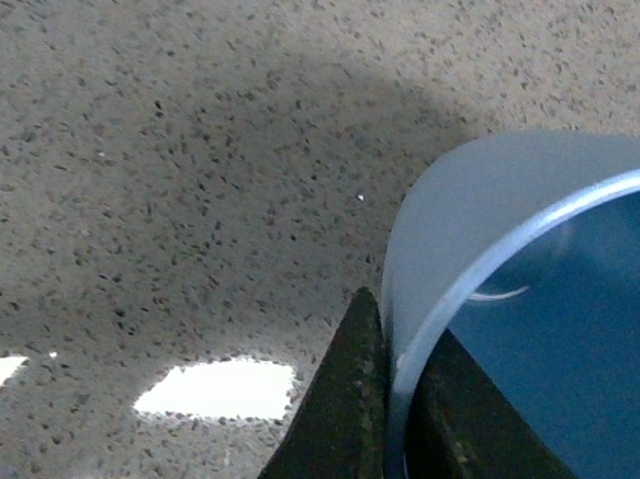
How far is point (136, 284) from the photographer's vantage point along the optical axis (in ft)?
0.549

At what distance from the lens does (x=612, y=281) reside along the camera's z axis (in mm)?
153

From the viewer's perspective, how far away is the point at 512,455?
6.6cm

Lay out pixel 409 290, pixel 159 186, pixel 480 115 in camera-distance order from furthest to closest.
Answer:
pixel 480 115 > pixel 159 186 > pixel 409 290

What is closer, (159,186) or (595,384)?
(595,384)

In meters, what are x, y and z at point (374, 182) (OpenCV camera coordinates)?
(0.017, -0.018, 0.191)

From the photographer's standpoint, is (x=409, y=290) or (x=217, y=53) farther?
(x=217, y=53)

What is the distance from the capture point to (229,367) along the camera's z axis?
7.00 inches

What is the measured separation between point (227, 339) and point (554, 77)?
0.145 meters

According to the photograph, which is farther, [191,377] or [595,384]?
[191,377]

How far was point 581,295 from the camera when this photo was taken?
16.1 cm

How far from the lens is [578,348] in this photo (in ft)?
0.498

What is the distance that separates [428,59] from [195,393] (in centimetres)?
12.7

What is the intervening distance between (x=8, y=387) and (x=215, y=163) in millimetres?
80

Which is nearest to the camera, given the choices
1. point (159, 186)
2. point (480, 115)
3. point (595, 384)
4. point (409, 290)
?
point (409, 290)

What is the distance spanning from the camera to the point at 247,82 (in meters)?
0.175

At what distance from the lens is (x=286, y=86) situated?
179 mm

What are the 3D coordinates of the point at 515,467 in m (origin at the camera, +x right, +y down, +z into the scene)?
(0.021, 0.024, 0.065)

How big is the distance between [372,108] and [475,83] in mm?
40

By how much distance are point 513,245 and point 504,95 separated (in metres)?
0.150

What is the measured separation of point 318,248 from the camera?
0.185 meters

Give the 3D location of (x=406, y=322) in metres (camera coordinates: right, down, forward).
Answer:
(0.011, 0.011, 0.080)

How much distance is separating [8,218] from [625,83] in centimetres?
21.5
